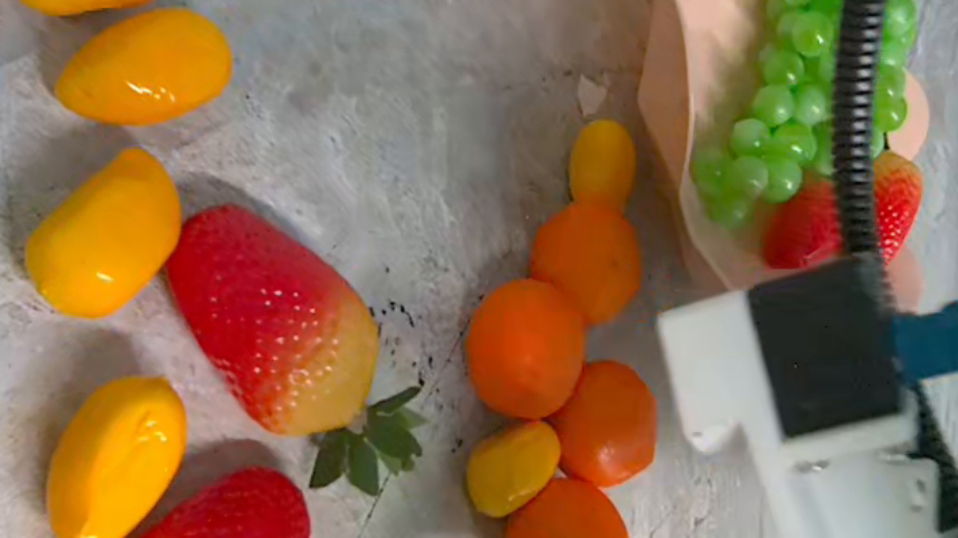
Tell me if the red strawberry at pixel column 279, row 315 would slide into a 2 in opening without touching the sides. Reply YES or NO. YES
Estimate the camera's range to the red strawberry at pixel column 279, row 315. Give it in inches. No need to be exact. Leave out the unit. 9
